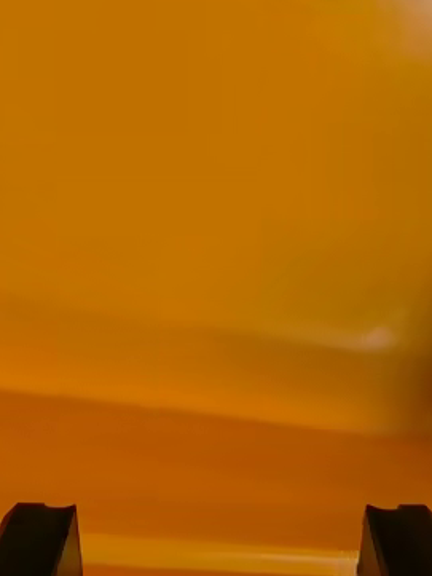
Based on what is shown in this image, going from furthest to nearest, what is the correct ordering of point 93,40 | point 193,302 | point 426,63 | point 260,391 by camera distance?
point 260,391, point 193,302, point 426,63, point 93,40

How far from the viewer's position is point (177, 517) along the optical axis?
0.252 meters

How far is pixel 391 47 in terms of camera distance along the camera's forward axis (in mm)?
220

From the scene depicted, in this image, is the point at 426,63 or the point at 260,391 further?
the point at 260,391

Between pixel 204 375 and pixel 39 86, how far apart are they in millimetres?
144

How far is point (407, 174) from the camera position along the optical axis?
9.83 inches

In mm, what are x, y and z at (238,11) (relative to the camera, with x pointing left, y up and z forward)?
(-8, 94, 206)

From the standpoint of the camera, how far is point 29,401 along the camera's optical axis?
27.6 cm

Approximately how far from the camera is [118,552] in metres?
0.240

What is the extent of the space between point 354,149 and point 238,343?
99 millimetres

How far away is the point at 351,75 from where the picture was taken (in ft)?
0.735

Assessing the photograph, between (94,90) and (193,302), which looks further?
(193,302)

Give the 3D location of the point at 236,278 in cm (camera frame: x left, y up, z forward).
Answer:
(-0.9, 0.4, 26.3)

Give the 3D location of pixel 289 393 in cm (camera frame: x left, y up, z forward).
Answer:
(-3.4, -4.9, 30.1)

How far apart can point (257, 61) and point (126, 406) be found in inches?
6.31

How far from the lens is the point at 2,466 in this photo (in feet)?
0.809

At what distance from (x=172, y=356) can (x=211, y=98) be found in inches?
4.52

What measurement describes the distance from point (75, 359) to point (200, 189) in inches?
3.63

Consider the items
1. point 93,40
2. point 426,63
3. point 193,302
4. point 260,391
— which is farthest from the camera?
point 260,391

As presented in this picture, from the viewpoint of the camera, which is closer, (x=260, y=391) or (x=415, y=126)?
(x=415, y=126)

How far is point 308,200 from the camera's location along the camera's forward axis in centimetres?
24.9

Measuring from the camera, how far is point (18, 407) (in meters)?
0.271

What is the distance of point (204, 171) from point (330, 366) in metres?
0.116
